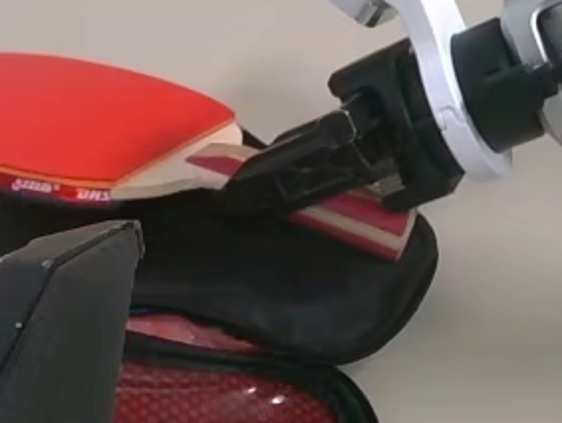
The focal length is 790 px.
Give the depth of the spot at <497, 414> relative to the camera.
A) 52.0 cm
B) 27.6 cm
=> B)
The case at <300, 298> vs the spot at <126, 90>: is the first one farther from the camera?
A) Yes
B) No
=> B)
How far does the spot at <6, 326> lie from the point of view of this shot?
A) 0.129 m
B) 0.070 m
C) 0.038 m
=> B)
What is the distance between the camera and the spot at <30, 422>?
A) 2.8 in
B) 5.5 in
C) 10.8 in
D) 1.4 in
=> A)
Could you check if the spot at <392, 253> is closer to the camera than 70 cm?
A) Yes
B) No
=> A)
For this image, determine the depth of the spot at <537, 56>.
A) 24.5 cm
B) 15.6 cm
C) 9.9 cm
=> A)
